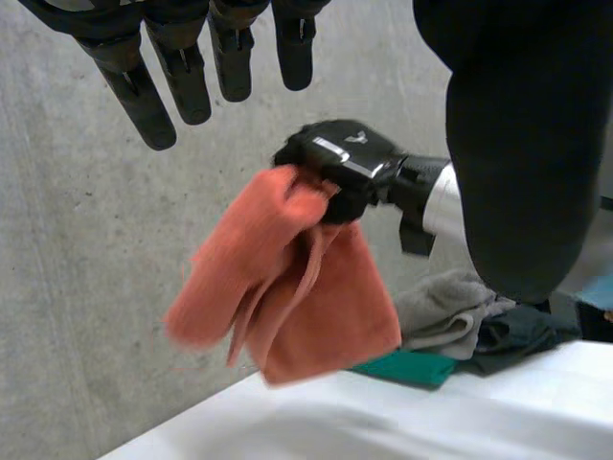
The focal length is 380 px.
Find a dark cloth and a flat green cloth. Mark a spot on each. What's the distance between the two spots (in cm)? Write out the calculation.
Dark cloth: pixel (517, 331), depth ≈ 59.7 cm
Flat green cloth: pixel (407, 366), depth ≈ 63.6 cm
Gap in the image plane ≈ 18.0 cm
Depth gap = 63.6 − 59.7 = 3.9 cm
Distance = √(gap in the image plane² + depth gap²) = √(18.0² + 3.9²) = 18.4 cm
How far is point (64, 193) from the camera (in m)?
0.603
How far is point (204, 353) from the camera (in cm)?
74.9
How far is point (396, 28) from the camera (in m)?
1.351
